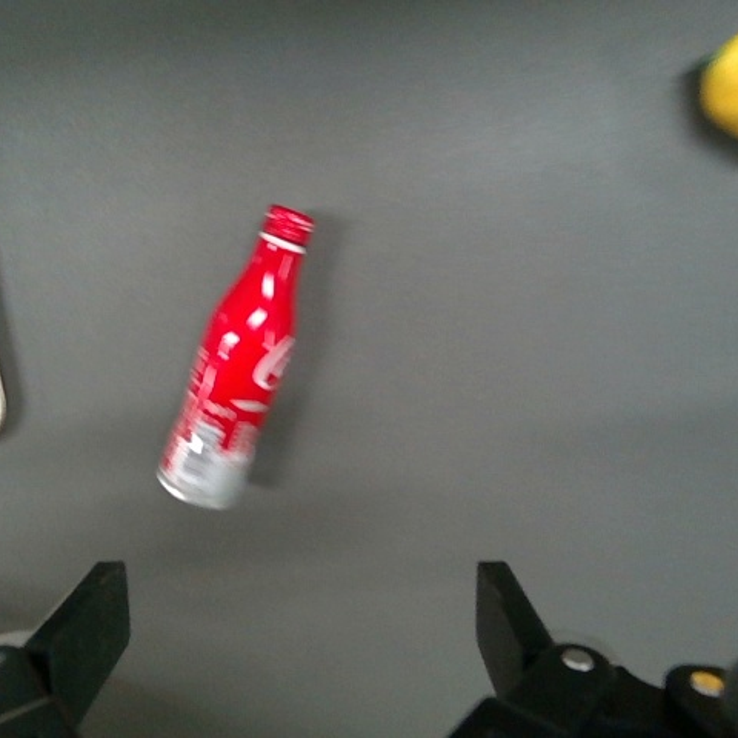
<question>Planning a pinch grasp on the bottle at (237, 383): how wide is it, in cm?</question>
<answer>5.2 cm.</answer>
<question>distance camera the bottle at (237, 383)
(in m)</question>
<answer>0.342 m.</answer>
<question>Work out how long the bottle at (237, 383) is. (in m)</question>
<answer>0.187 m.</answer>
